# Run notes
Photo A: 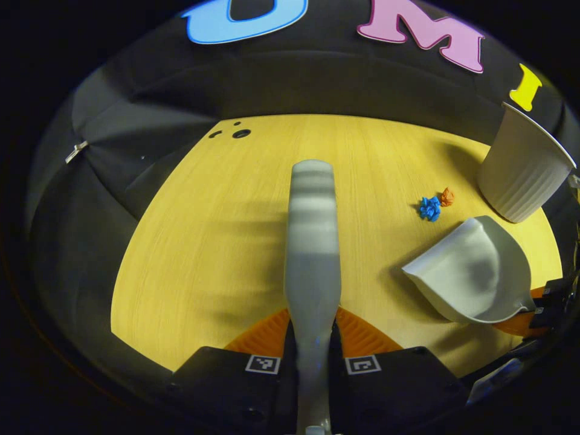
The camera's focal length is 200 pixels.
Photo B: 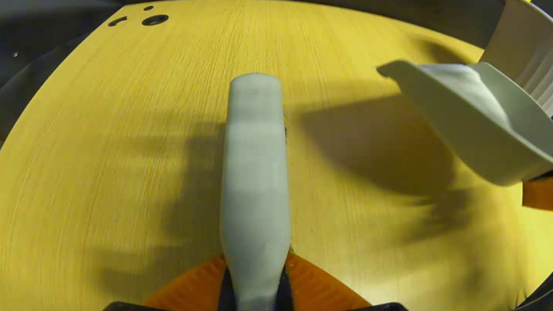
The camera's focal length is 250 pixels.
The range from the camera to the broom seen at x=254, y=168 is thirteen centimetres.
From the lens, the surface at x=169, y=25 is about thirty-four centimetres away.
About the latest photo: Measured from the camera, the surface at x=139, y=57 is twenty-nine centimetres away.
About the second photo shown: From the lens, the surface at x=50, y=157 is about eighteen centimetres away.
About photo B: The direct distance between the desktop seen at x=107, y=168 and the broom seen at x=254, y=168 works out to sixteen centimetres.
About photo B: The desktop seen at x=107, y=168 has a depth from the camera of nineteen centimetres.
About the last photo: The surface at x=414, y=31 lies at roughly forty-four centimetres from the camera.
